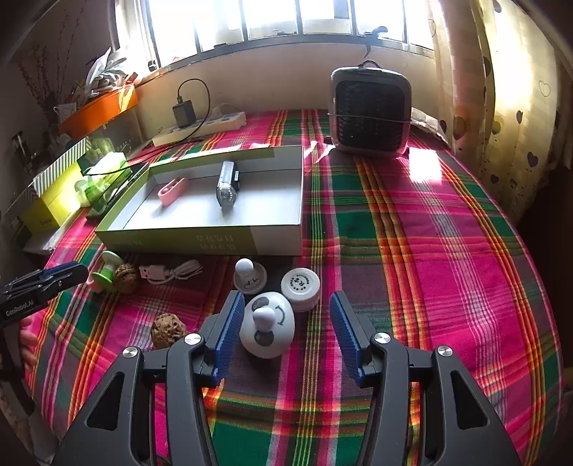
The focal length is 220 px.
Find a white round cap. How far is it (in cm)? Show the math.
Position in the image: (301, 284)
Opposite edges: (300, 267), (300, 311)
Span in pixels = 311 - 267 = 44 px
Real span ≈ 3.1 cm
Distance = focal length × real span / span in pixels = 220 × 3.1 / 44 = 15.5 cm
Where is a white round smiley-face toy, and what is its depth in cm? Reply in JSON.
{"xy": [267, 329], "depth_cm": 12.4}
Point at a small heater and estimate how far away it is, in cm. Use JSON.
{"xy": [371, 102], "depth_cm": 23.1}
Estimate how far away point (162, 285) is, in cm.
17.8
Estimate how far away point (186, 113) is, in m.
0.44
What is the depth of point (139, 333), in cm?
14.5
